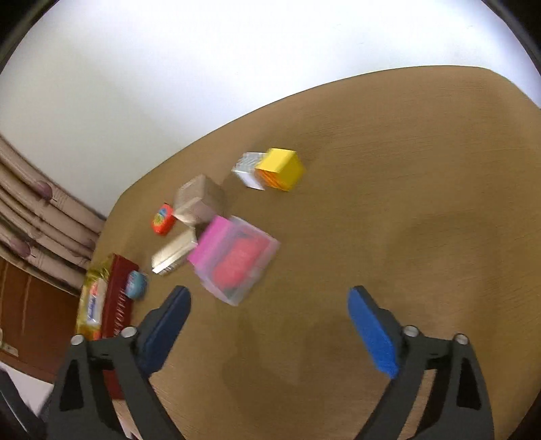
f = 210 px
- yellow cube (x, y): (281, 169)
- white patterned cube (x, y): (249, 169)
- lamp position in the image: not in frame
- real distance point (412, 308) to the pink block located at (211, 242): 0.175 metres
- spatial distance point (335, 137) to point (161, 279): 0.269 metres
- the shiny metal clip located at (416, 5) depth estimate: not visible
